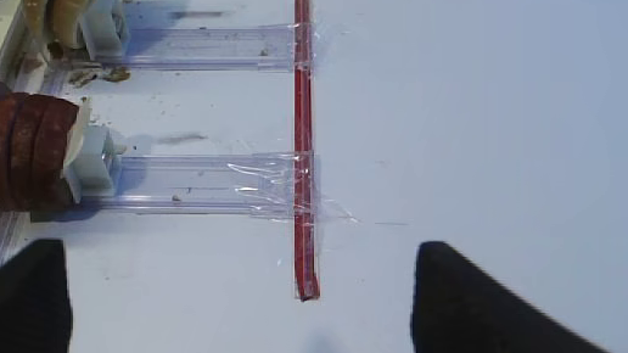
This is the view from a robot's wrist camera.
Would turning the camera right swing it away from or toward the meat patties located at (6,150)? Away from
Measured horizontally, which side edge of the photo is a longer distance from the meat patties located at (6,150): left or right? Right
